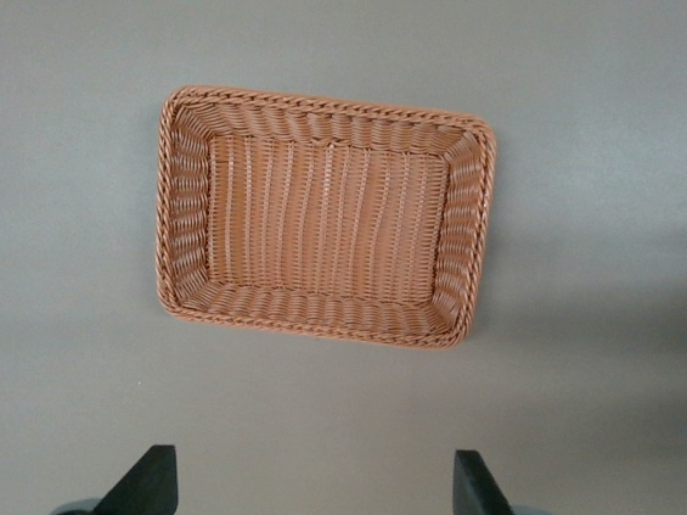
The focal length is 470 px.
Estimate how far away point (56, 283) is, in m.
0.578
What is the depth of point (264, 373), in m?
0.591
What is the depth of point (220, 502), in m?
0.626
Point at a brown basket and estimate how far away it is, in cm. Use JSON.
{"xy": [319, 216], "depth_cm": 54.8}
